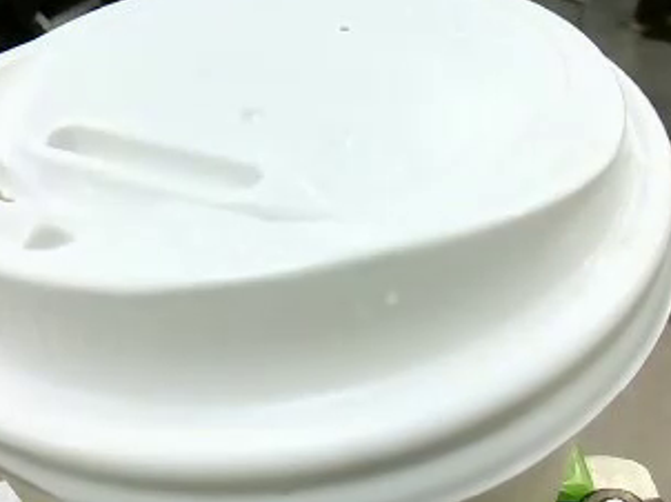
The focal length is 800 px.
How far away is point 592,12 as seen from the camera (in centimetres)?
383.8

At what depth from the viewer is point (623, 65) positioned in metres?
3.33

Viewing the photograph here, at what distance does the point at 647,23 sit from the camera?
359.1cm

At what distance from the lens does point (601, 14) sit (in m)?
3.83
